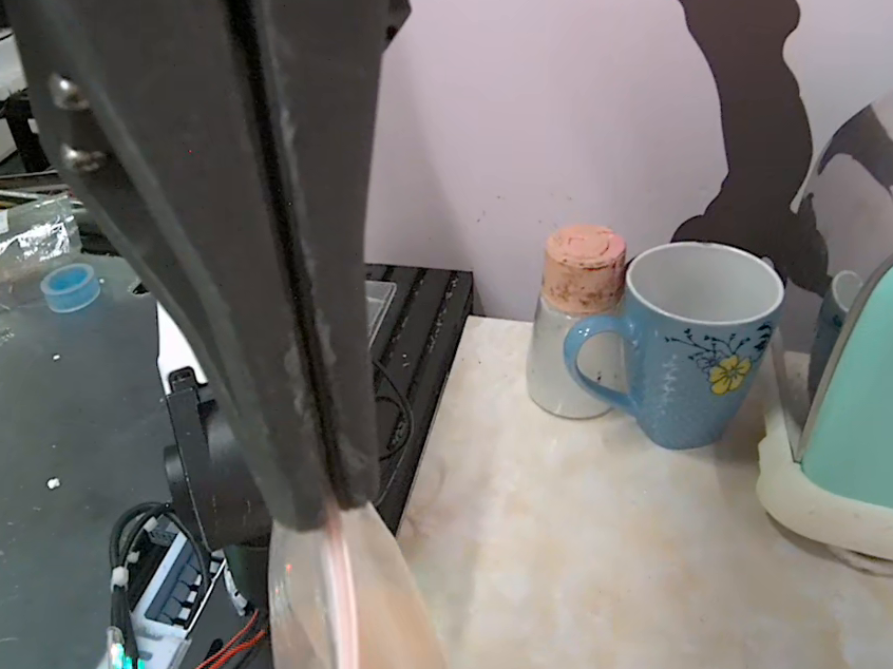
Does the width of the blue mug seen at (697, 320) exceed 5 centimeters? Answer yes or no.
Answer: Yes
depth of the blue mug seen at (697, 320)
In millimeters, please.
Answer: 384
